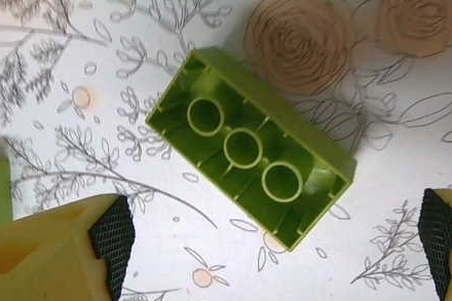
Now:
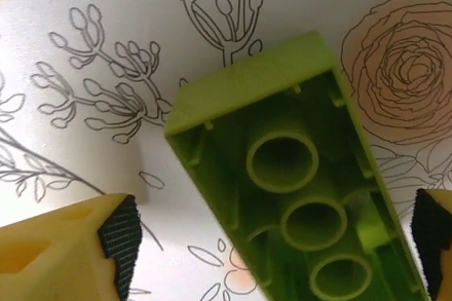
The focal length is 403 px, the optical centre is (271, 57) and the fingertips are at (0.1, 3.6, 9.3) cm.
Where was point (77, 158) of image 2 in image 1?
[150, 176]
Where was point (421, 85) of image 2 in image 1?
[303, 49]
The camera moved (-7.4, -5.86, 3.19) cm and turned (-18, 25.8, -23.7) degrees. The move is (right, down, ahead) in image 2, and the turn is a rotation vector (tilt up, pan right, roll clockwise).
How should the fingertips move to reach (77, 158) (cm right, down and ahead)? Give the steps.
Same point in image 1: (150, 176)
Lens distortion: small
With the camera's turn undone = (150, 176) rotated by (18, -25.8, 23.7) degrees = (-112, -56)
Parallax in y = -56 - 158 = -214 px
Pixels from centre = -56 - 57 = -113 px
Depth = (focal length * move down - pixels from centre * move ahead) / parallax = (403 * (-5.86) - (-113) * 3.19) / (-214) = (-2361.58 - (-360.47)) / (-214) = -2001.11 / (-214) = 9.4 cm
Right of the camera = (x - centre x) * depth / focal length = (77 - 271) * 9.4 / 403 = -4.5 cm
Down from the camera = (y - centre y) * depth / focal length = (158 - 57) * 9.4 / 403 = 2.4 cm
Offset = (right, down, depth) - fingertips = (-4.5, 2.4, 9.4) - (0.1, 3.6, 9.3) = (-4.6, -1.2, 0.1) cm
Would closing now pinch that exact spot? maybe
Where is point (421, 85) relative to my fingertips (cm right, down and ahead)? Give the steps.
Same point in image 1: (303, 49)
Lens distortion: small
With the camera's turn undone = (303, 49) rotated by (18, -25.8, 23.7) degrees = (144, -112)
Parallax in x = 144 - 421 = -277 px
Pixels from centre = 144 - 271 = -127 px
Depth = (focal length * move right - pixels from centre * move ahead) / parallax = (403 * (-7.4) - (-127) * 3.19) / (-277) = (-2982.2 - (-405.13)) / (-277) = -2577.07 / (-277) = 9.3 cm
Right of the camera = (x - centre x) * depth / focal length = (421 - 271) * 9.3 / 403 = 3.5 cm
Down from the camera = (y - centre y) * depth / focal length = (85 - 57) * 9.3 / 403 = 0.6 cm
Offset = (right, down, depth) - fingertips = (3.5, 0.6, 9.3) - (0.1, 3.6, 9.3) = (3.4, -3.0, 0.0) cm
Would closing now pinch that exact spot? no
